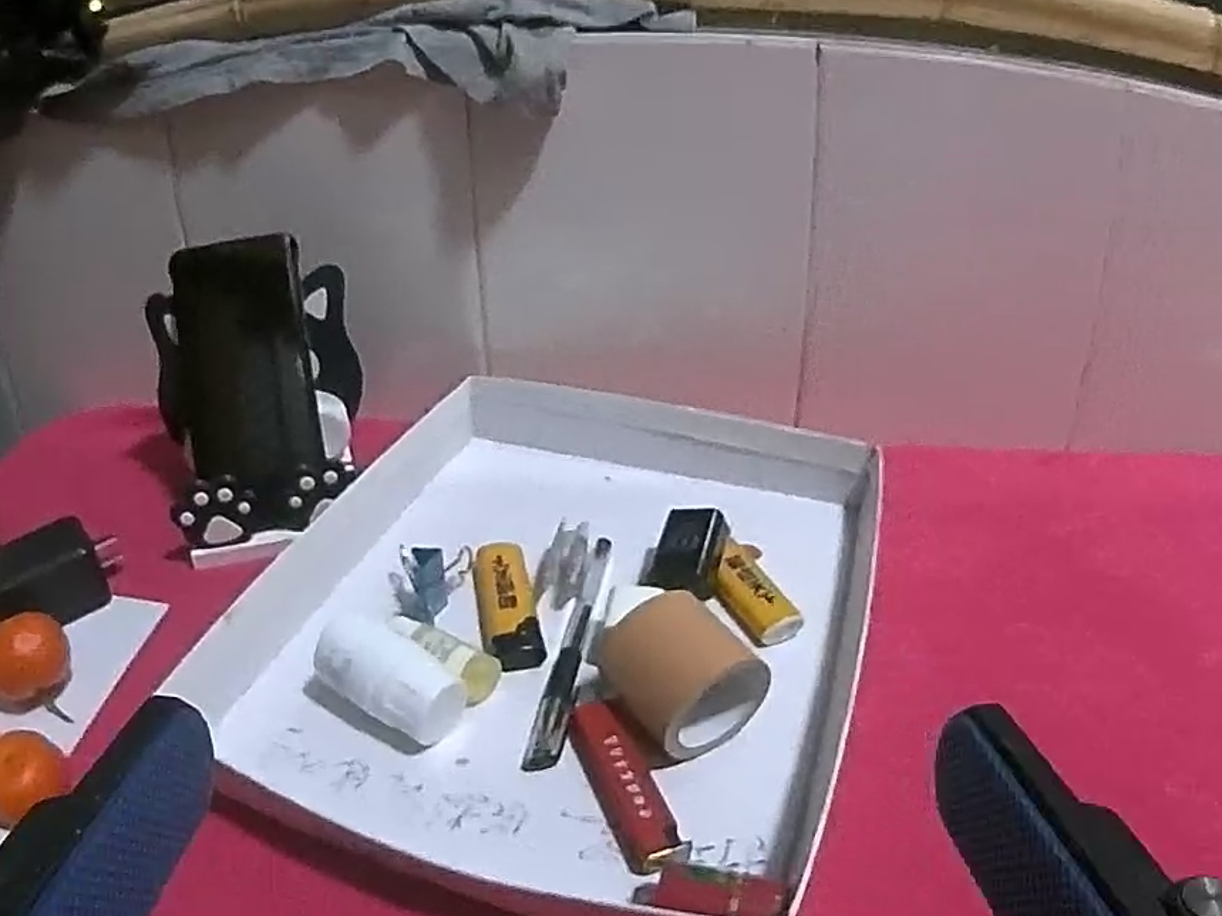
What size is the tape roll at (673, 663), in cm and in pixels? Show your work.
Physical size ~ 4.9 cm
Edges: (632, 716), (730, 629)
Apparent size = sqrt((730 - 632)**2 + (716 - 629)**2) = 131 px
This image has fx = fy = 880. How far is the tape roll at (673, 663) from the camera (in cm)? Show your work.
Depth = focal length * physical size / apparent size = 880 * 4.9 / 131 = 32.9 cm
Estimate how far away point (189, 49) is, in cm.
45.0
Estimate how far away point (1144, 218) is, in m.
0.438
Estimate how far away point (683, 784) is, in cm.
32.2
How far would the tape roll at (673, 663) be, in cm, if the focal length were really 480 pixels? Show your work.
Depth = focal length * physical size / apparent size = 480 * 4.9 / 131 = 18.0 cm
